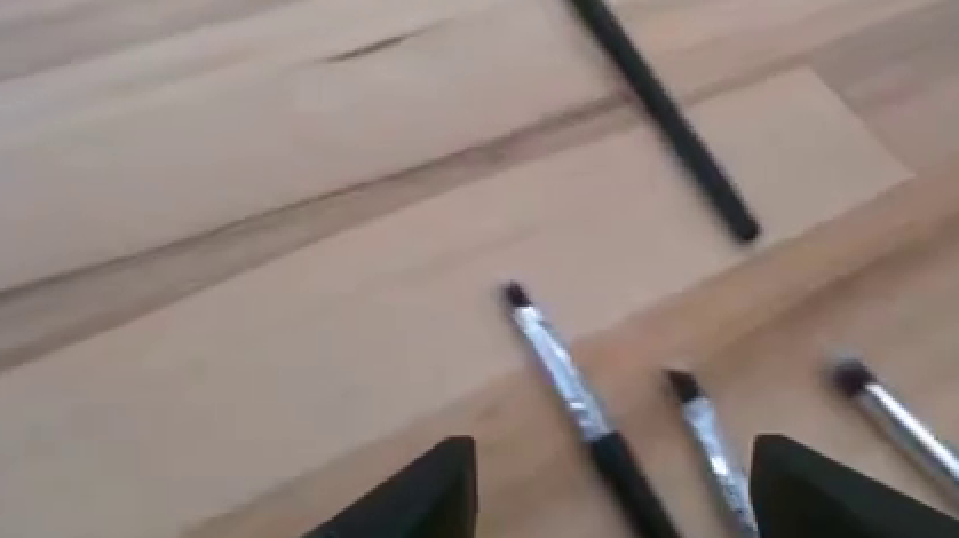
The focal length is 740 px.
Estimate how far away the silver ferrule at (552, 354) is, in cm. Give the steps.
Real size ≈ 3.0 cm
Endpoints: (524, 306), (601, 437)
Size in pixels = √((601 − 524)² + (437 − 306)²) = 152 px
Distance = focal length × real size / size in pixels = 740 × 3.0 / 152 = 14.6 cm
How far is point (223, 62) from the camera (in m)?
0.170
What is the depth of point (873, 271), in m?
0.166
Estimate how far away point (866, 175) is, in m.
0.179
